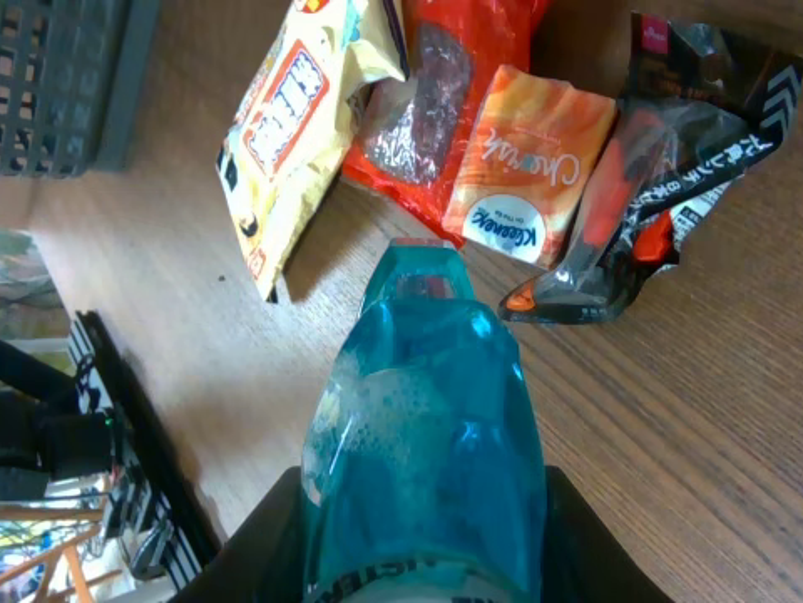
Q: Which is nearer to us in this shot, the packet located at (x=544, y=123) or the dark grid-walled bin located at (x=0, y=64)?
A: packet
